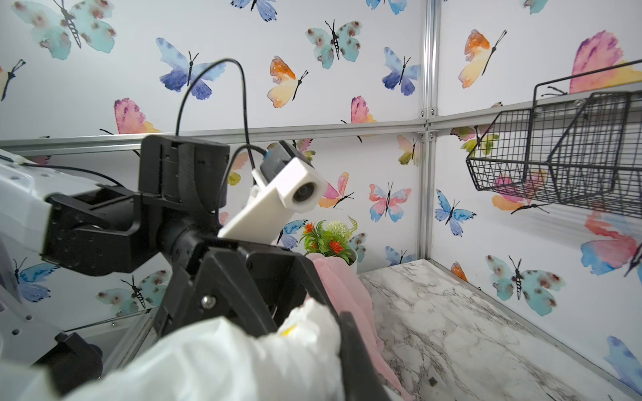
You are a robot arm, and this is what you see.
Of the surface at (586, 255) and the surface at (74, 244), the one with the larger depth is the surface at (586, 255).
Behind the surface at (449, 43), at a greater camera distance, sits the surface at (402, 259), by 0.175 meters.
The surface at (193, 205) is at a depth of 0.177 meters.
